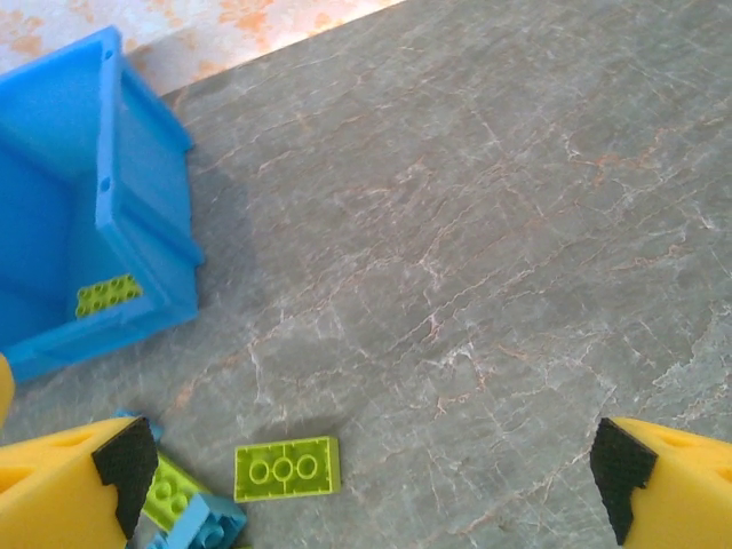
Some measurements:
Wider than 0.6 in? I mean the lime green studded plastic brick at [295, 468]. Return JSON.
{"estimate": true}

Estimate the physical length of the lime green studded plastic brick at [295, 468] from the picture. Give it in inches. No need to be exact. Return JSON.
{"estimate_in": 3}

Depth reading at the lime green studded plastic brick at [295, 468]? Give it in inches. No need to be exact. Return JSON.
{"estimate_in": 11}

